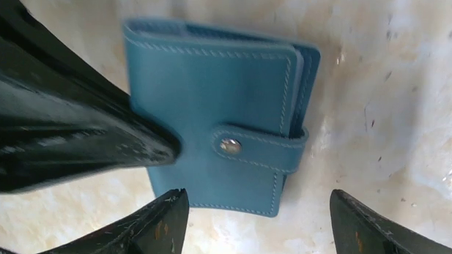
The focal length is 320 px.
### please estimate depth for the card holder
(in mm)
131mm

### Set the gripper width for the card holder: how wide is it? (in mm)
82mm

